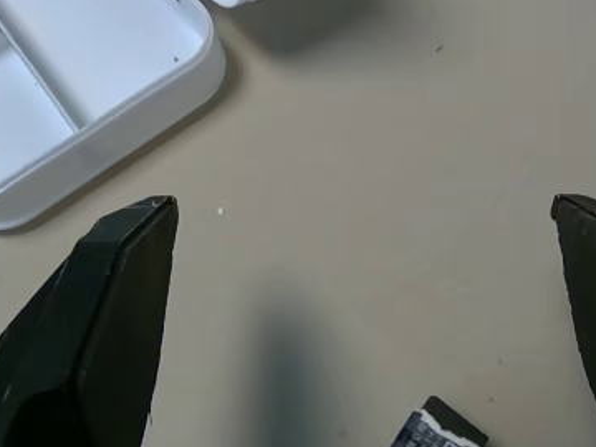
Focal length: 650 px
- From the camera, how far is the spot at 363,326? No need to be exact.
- Roughly 16 centimeters
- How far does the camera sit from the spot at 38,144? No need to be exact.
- Roughly 18 centimeters
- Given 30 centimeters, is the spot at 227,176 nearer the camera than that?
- Yes
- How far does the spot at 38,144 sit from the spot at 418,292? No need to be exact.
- Roughly 11 centimeters
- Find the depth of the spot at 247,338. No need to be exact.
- Roughly 16 centimeters
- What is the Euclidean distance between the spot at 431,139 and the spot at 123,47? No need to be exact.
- Roughly 10 centimeters
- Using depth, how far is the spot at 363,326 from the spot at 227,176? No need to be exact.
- Roughly 5 centimeters
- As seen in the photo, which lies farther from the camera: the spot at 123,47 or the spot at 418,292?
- The spot at 123,47
